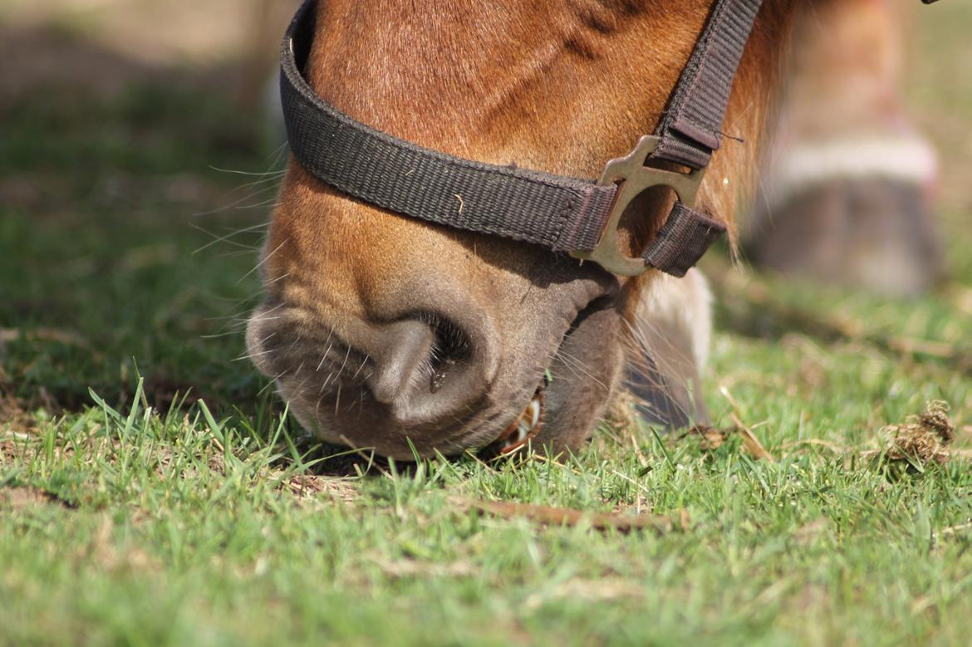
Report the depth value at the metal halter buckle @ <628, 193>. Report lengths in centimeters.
73.1 centimeters, roughly.
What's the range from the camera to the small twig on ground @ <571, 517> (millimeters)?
Around 695 millimeters.
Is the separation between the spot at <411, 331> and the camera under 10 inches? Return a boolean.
False
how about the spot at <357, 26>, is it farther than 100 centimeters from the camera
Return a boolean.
False
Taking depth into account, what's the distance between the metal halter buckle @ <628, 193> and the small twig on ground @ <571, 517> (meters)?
Somewhere around 0.151 meters.
